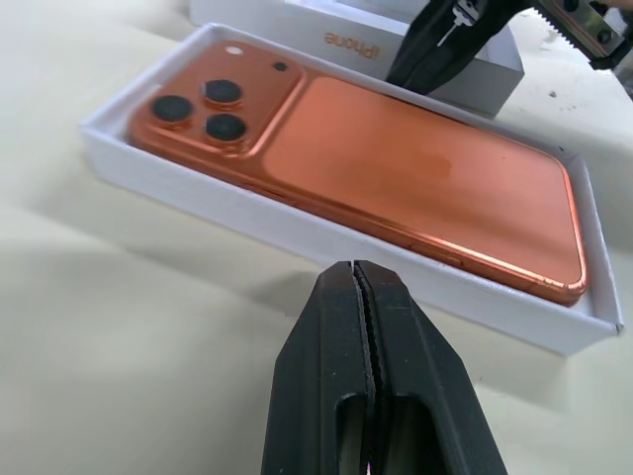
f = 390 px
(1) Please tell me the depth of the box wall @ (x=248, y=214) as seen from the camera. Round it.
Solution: 5 in or so.
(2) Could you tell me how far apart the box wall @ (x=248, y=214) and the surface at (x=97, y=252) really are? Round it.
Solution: They're about 2 in apart.
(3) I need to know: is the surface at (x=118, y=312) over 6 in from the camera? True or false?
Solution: False
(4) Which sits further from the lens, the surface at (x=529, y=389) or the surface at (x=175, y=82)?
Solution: I think the surface at (x=175, y=82).
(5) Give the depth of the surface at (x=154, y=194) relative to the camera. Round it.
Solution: Estimated at 5 in.
